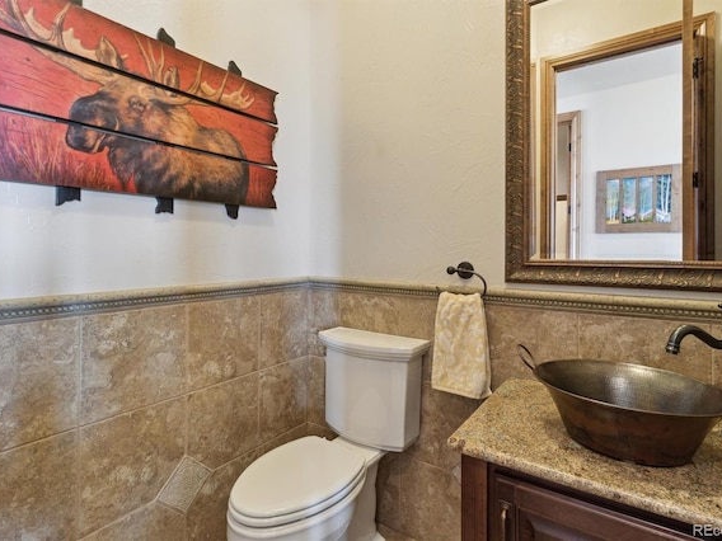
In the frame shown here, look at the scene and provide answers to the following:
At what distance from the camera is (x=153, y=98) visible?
48.8 inches

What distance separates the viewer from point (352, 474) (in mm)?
1265

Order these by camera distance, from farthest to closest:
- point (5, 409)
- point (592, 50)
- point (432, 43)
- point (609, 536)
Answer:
point (432, 43), point (592, 50), point (5, 409), point (609, 536)

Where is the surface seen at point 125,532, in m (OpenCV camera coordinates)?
(-0.73, 0.81, 1.21)

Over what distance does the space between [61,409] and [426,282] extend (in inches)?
47.5

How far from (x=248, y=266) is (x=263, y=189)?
323 mm

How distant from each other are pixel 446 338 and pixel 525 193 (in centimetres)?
56

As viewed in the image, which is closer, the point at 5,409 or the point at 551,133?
the point at 5,409

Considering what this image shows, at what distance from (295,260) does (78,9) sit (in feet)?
3.55

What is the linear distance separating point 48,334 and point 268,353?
0.75 m

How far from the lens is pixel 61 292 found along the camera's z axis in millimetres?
1086

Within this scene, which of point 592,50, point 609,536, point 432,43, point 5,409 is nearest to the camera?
point 609,536

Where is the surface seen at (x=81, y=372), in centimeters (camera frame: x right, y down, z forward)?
(-80, 29, 112)

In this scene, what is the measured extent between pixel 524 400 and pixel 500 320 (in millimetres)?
315

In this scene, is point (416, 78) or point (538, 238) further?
point (416, 78)

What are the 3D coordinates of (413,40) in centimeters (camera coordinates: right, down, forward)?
(21, -90, 150)

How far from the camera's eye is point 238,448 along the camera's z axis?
1.52 metres

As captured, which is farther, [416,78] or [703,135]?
[416,78]

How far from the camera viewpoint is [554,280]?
1.21 m

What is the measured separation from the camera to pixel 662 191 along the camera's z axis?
3.51 feet

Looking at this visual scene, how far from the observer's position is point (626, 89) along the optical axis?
112 centimetres

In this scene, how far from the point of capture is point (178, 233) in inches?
52.9

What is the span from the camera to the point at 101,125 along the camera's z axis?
1.13 meters
